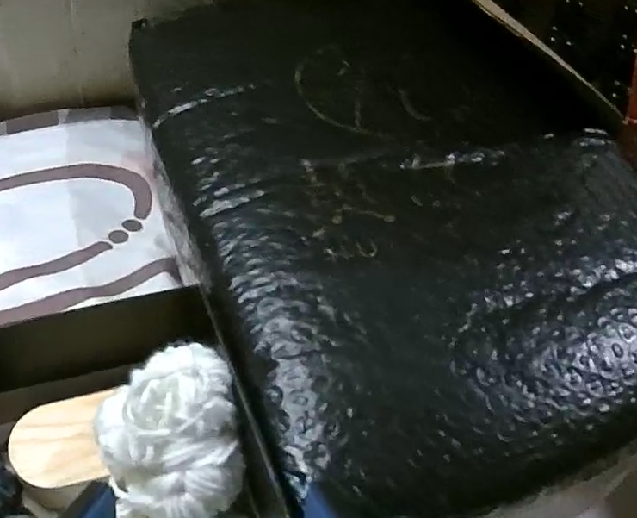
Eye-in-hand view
How much distance separates the camera from the spot at x=174, y=399 (mm)? Answer in JSON. Answer: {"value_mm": 223}
whats closer to the camera the spot at x=258, y=316 or the spot at x=427, y=512
Answer in JSON. Answer: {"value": "spot at x=427, y=512"}
For the log: distance between the spot at x=174, y=399 and the spot at x=371, y=182 (mm)? Answer in JSON. Answer: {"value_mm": 140}
In this image, is the spot at x=371, y=182 over 400 millimeters away from the camera? Answer in JSON. Answer: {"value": false}
